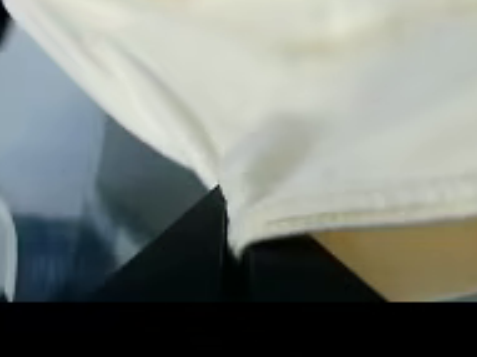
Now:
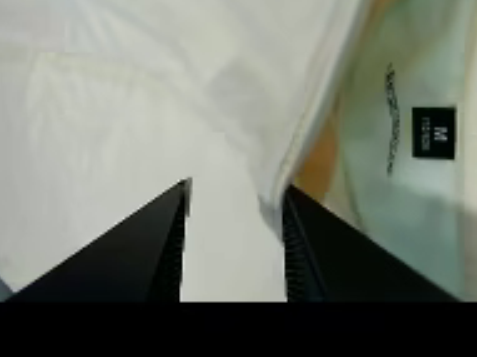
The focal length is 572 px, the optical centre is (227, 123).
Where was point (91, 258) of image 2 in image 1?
on the gripper
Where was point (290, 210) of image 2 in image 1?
on the gripper
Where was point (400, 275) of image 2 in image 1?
on the gripper
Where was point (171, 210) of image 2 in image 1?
on the gripper
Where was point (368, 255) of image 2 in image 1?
on the gripper
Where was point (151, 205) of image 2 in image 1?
on the gripper
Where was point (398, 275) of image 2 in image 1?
on the gripper
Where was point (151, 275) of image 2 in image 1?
on the gripper
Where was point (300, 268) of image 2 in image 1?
on the gripper
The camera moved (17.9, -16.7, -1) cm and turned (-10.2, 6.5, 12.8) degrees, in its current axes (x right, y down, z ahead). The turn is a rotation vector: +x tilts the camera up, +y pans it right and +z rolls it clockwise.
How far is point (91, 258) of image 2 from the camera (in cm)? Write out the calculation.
Same point in image 1: it moves with the camera, so can't triangulate
Estimated depth ≈ 13.6 cm
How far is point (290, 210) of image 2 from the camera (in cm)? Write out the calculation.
Same point in image 1: it moves with the camera, so can't triangulate
Estimated depth ≈ 17.7 cm
